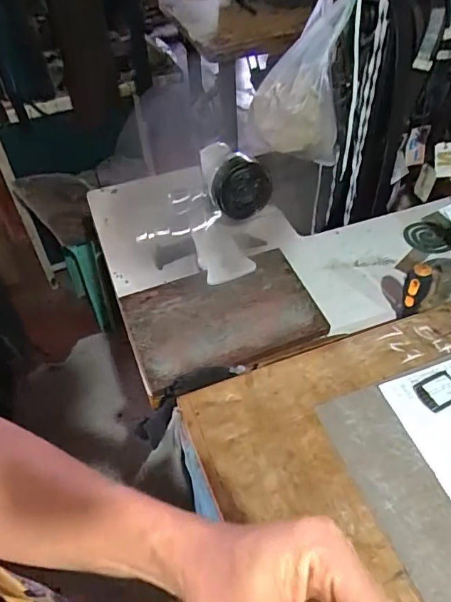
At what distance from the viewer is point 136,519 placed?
282mm

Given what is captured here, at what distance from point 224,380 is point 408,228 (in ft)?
1.56

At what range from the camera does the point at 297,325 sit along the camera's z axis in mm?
742

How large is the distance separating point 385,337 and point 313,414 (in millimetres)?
173

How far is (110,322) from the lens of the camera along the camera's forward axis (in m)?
1.78

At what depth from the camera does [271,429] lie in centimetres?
61.2

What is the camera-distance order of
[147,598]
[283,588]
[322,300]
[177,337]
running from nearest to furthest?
[283,588]
[177,337]
[322,300]
[147,598]

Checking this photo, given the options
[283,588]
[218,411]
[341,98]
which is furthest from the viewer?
[341,98]

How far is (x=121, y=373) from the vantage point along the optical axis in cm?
177.4

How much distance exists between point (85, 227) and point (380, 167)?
0.86 meters

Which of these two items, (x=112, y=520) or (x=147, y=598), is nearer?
(x=112, y=520)

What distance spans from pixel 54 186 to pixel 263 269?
932 millimetres

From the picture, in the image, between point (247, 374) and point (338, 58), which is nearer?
point (247, 374)

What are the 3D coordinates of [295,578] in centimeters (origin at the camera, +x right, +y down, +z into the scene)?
(3.3, 13.2, 22.9)

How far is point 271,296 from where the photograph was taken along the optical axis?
78.3 cm

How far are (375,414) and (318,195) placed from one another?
0.69 metres

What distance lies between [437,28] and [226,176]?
529mm

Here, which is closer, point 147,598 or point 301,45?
point 301,45

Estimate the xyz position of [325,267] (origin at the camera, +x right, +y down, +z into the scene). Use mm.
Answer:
(173, -58, 860)

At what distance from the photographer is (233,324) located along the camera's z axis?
74.2 cm

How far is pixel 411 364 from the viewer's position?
67.5 centimetres

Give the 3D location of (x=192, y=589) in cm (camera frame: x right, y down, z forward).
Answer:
(-1.7, 14.8, 24.6)

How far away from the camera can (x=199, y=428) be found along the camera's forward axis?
0.61m
